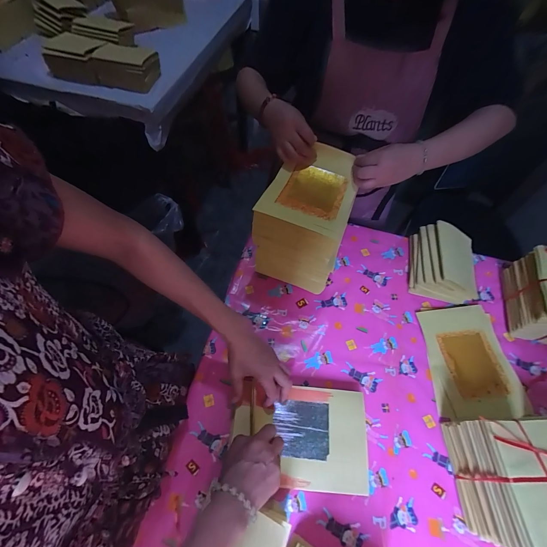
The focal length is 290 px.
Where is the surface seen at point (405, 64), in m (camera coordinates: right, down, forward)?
(0.260, -0.414, 0.565)

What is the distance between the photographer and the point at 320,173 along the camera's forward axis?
58.4cm

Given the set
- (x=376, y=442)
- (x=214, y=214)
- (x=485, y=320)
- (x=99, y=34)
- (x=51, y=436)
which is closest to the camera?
(x=51, y=436)

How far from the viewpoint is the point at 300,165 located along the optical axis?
584 mm

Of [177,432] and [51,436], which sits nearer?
[51,436]

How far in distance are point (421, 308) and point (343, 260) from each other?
20.9 centimetres

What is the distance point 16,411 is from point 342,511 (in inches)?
20.30

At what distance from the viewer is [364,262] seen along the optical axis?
72.7 centimetres

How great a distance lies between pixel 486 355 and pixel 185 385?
2.063 ft

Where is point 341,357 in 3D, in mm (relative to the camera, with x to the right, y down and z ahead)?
(144, 176, 603)

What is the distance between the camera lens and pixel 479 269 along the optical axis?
70.7 cm

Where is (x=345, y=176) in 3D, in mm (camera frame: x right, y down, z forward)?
(148, -199, 587)

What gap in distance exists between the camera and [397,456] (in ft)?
1.714

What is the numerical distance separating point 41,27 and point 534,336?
1765 millimetres

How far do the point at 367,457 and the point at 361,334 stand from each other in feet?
0.750

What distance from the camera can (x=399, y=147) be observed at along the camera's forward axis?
0.514m

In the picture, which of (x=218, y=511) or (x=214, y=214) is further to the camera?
(x=214, y=214)

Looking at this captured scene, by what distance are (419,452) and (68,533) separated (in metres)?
0.541

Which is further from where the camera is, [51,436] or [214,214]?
[214,214]

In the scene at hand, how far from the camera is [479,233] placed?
134.2 cm

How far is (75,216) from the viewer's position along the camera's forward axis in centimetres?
30.2

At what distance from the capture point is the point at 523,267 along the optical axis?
648 millimetres

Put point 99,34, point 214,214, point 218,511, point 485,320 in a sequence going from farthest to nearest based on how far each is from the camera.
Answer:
point 214,214 → point 99,34 → point 485,320 → point 218,511
